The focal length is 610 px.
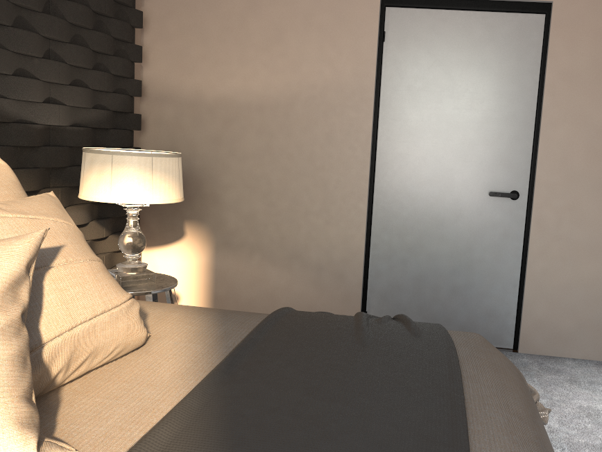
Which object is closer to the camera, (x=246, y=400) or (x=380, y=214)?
(x=246, y=400)

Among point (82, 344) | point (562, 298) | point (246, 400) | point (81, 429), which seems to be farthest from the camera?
point (562, 298)

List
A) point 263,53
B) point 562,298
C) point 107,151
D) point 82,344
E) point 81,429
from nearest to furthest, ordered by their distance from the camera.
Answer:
1. point 81,429
2. point 82,344
3. point 107,151
4. point 562,298
5. point 263,53

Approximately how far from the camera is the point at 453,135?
361 cm

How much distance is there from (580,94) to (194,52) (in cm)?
234

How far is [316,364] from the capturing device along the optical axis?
159 centimetres

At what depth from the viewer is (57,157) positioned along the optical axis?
3.10 m

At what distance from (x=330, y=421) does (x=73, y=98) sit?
2474 mm

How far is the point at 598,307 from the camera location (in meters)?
3.47

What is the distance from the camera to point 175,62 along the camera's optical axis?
3924mm

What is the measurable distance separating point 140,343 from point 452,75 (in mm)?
2602

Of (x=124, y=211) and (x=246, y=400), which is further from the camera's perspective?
(x=124, y=211)

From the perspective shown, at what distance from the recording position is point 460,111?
11.8 feet

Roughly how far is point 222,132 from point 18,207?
2.40m

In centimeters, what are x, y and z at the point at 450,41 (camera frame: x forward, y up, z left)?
(355, 110, -89)

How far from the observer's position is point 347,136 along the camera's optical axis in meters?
3.72

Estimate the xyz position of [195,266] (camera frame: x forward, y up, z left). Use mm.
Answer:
(4062, -259, 672)

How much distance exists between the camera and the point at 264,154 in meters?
3.86

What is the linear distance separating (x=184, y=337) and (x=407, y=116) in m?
2.31

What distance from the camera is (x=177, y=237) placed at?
407 cm

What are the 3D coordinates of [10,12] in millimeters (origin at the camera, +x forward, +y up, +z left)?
(2737, 888, 1199)

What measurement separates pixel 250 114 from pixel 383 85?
2.76 ft

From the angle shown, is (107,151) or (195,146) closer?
(107,151)
